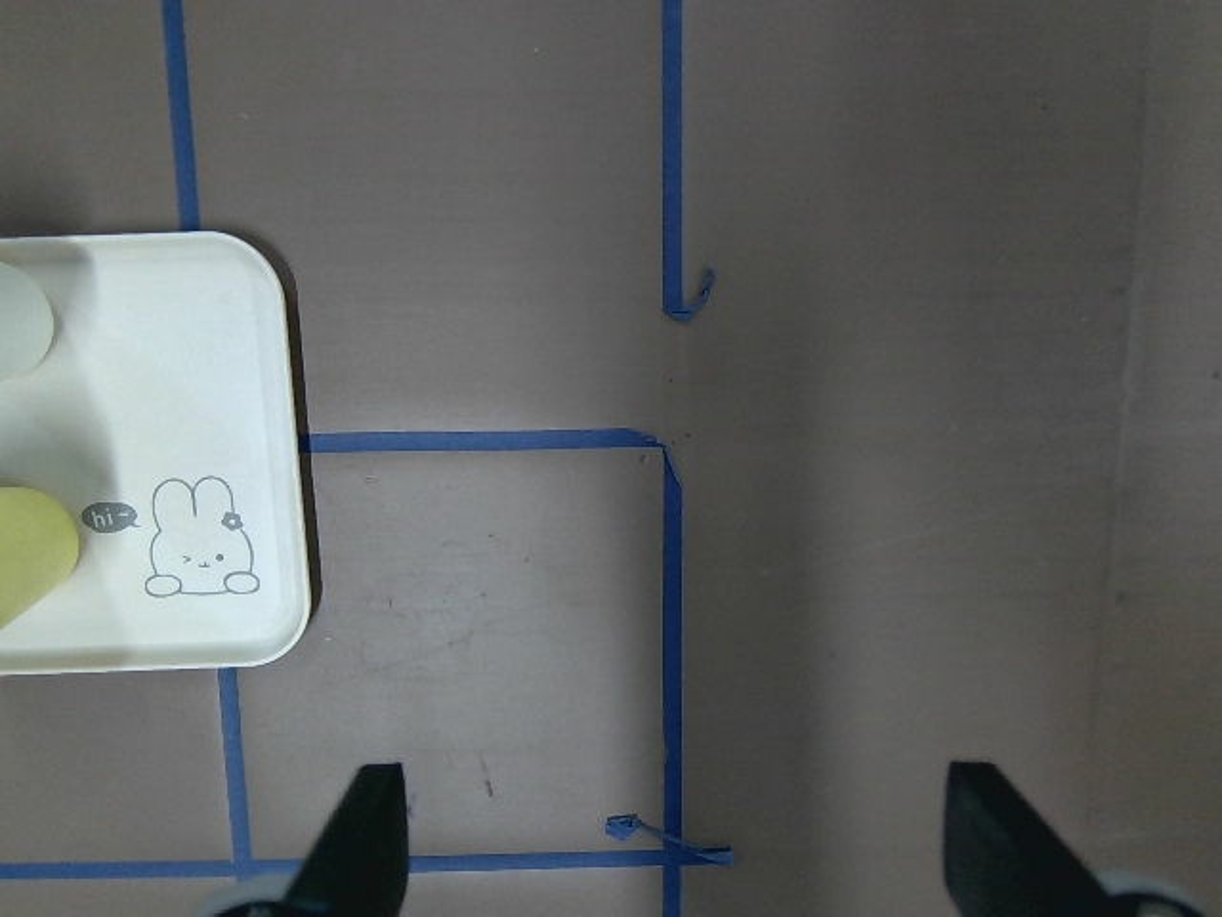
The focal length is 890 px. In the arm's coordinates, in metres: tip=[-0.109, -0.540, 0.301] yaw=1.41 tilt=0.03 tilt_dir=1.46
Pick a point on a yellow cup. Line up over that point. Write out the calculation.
Yellow cup: at (41, 543)
Spot straight below the gripper: (625, 506)
Error right in the image: about -0.282 m
Error up in the image: about -0.004 m
Image right, in the arm's axes = (cos(yaw), sin(yaw)) = (cos(1.41), sin(1.41)) = (0.160, 0.987)
Image up, in the arm's axes = (-sin(yaw), cos(yaw)) = (-0.987, 0.160)
Move = error right * image right + error up * image up = -0.282 * (0.160, 0.987) + (-0.004) * (-0.987, 0.160) = (-0.041, -0.279) m
New position = tip + move = (-0.109, -0.540) + (-0.041, -0.279) = (-0.150, -0.819) m
Length of the move = sqrt((-0.041)^2 + (-0.279)^2) = 0.282 m
Already lined up (within 0.02 m)? 0.282 >= 0.02, so no
